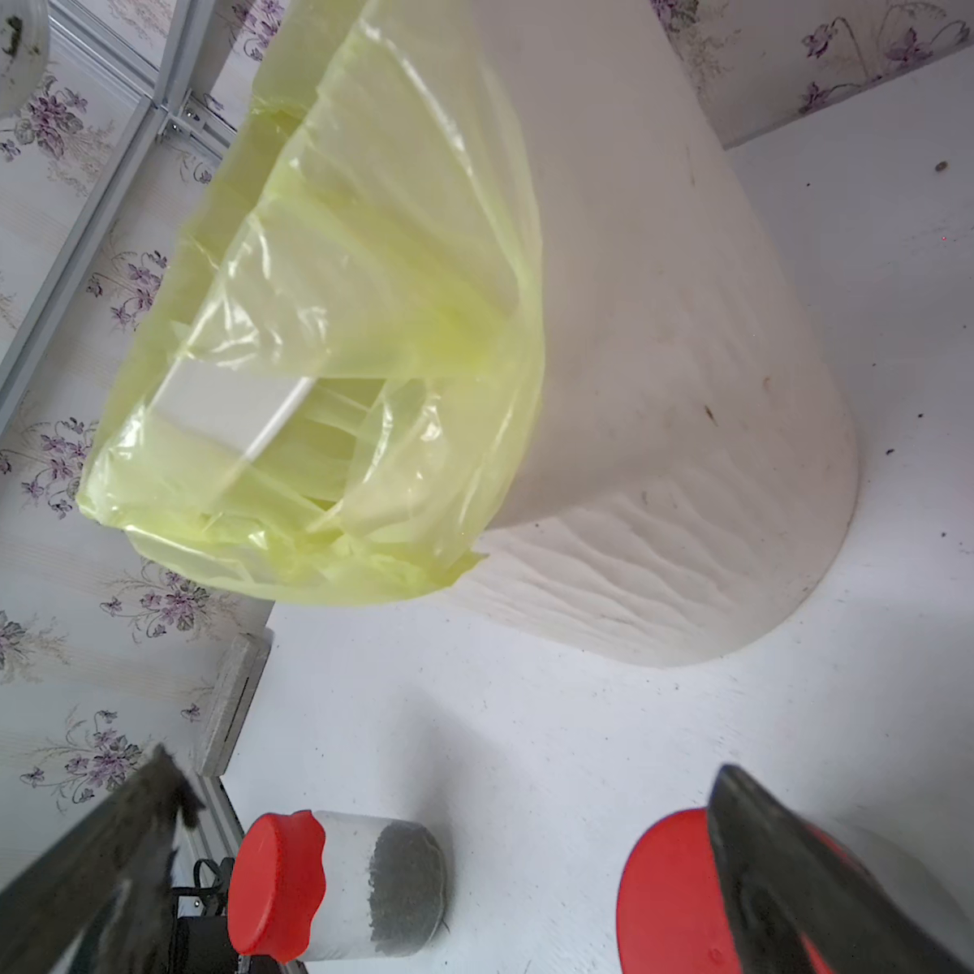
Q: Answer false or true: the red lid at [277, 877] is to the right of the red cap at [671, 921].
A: false
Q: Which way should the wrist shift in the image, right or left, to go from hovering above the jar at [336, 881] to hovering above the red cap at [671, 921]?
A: right
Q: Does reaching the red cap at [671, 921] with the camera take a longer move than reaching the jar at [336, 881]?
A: no
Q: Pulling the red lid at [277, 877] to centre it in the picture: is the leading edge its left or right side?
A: right
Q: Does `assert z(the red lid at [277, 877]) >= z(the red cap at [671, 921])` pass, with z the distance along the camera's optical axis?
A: yes
